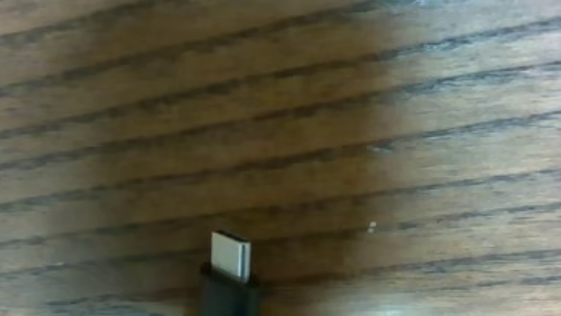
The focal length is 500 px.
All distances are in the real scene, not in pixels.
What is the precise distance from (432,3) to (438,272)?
44 millimetres

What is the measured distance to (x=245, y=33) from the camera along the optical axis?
80 millimetres

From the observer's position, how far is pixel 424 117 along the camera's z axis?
0.270 feet

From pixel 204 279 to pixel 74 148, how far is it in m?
0.032

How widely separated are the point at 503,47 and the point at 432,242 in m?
0.033

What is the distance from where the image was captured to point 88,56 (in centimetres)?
8.1

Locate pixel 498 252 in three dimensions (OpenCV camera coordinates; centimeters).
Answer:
(3.7, 1.6, 8.7)

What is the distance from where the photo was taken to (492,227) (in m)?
0.086

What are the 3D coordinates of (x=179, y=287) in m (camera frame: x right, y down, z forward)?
(-0.019, 0.024, 0.090)

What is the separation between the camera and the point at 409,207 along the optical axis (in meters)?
0.086

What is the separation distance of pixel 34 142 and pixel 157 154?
0.022 metres

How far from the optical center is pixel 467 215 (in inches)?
3.37

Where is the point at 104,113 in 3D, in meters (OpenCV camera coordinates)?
(-0.030, -0.008, 0.083)

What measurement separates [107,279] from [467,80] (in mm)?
71

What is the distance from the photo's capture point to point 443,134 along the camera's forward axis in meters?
0.083

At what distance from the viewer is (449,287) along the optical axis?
0.089m

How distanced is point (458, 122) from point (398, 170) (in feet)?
0.039

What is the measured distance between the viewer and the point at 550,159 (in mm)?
83
